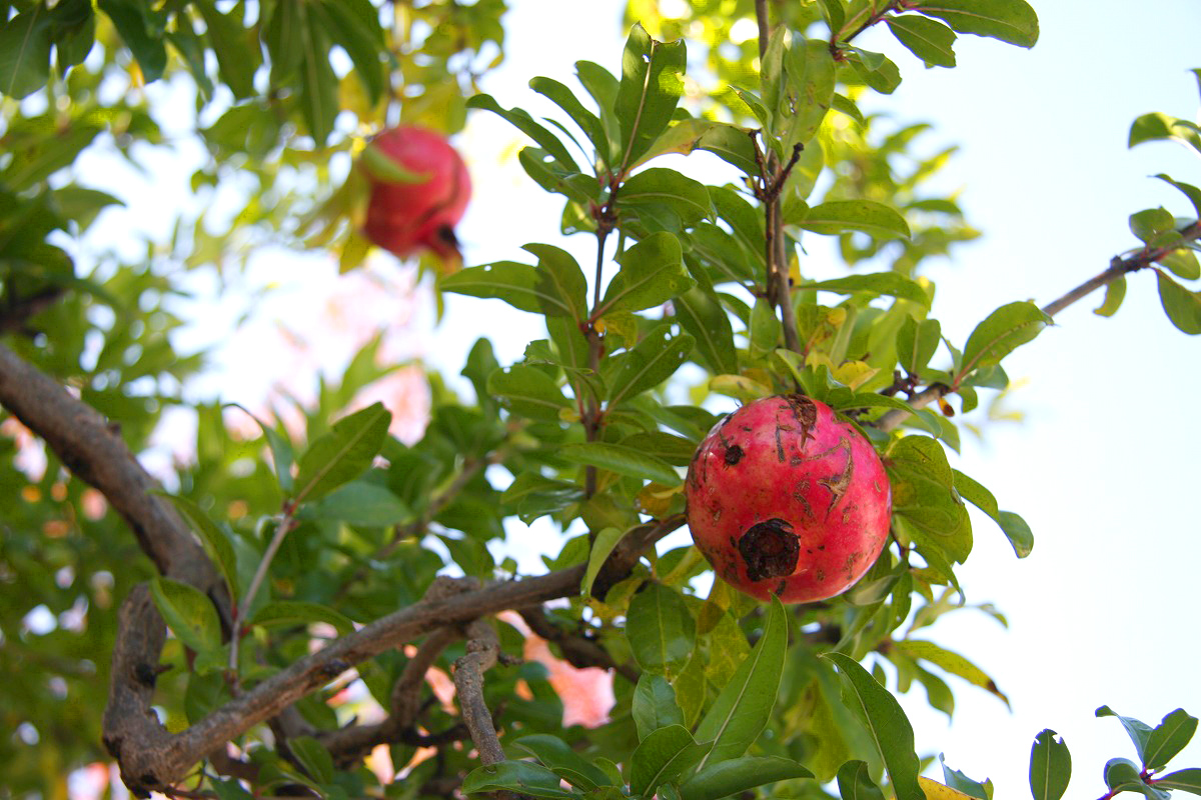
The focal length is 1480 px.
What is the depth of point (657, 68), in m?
0.63
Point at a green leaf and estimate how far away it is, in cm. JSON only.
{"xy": [747, 693], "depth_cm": 56.3}
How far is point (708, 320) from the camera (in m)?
0.68
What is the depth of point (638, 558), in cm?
65.9
